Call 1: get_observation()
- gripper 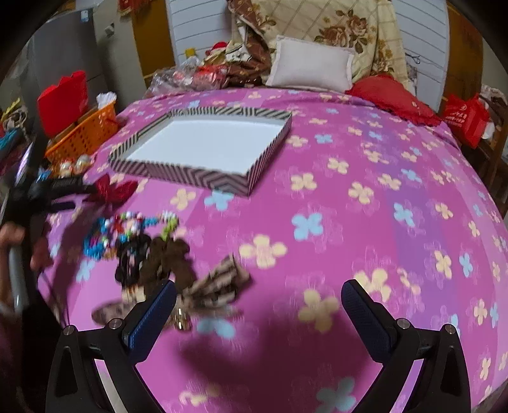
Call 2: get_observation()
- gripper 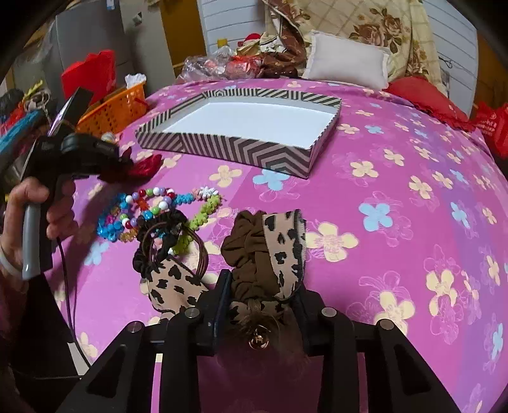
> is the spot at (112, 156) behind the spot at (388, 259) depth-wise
Yes.
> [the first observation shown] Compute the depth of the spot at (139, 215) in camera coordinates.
22.7 centimeters.
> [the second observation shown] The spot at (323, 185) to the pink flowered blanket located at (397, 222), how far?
8.6 centimeters.
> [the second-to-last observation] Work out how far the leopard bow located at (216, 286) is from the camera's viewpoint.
13.8 centimeters.
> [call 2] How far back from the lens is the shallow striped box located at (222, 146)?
21.6 centimeters.
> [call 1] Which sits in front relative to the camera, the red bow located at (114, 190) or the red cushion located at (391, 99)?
The red bow.
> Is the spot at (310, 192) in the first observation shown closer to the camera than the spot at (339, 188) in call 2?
No.
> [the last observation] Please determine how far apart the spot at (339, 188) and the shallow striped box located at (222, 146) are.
14.0 centimeters.
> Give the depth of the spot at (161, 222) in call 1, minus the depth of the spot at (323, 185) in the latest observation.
3.6 centimeters.
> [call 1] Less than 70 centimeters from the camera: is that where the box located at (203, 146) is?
Yes.
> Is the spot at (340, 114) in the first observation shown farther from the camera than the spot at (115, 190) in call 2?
Yes.
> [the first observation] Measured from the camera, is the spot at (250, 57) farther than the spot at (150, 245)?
Yes.
